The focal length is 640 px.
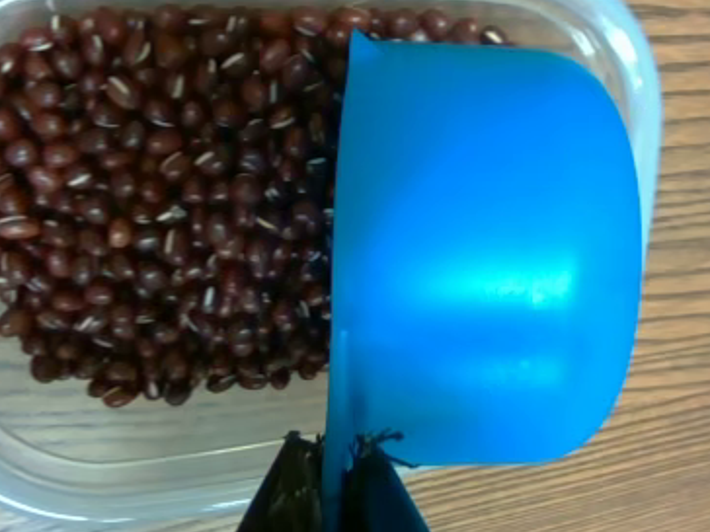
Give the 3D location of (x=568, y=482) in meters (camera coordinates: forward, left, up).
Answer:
(0.278, -0.093, -0.094)

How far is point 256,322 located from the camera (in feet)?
0.498

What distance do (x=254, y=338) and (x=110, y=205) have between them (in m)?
0.045

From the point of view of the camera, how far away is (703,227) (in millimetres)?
253

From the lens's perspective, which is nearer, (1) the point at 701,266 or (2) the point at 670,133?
(2) the point at 670,133

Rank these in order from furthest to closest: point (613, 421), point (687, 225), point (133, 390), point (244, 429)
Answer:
point (613, 421) > point (687, 225) > point (244, 429) > point (133, 390)

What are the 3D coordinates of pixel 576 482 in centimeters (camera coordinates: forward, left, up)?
(27.9, -9.6, -9.4)

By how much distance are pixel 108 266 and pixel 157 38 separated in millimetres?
50

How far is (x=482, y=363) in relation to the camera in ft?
0.325

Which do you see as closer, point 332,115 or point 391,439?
point 391,439

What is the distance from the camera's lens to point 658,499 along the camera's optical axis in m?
0.301

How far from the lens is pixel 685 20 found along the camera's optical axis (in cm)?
21.9

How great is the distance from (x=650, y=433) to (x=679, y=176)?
0.384 feet

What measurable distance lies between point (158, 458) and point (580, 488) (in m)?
0.181

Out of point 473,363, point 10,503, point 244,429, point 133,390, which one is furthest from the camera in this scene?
point 244,429

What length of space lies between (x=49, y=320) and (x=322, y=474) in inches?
3.56

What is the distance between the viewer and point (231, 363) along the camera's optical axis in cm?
15.6

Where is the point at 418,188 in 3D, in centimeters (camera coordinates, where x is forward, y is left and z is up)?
(9.6, -1.0, 1.2)

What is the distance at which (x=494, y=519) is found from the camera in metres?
0.272

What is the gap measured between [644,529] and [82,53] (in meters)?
0.313

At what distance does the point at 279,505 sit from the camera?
71 millimetres

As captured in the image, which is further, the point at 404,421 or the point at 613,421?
the point at 613,421

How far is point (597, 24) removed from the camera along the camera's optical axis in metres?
0.131
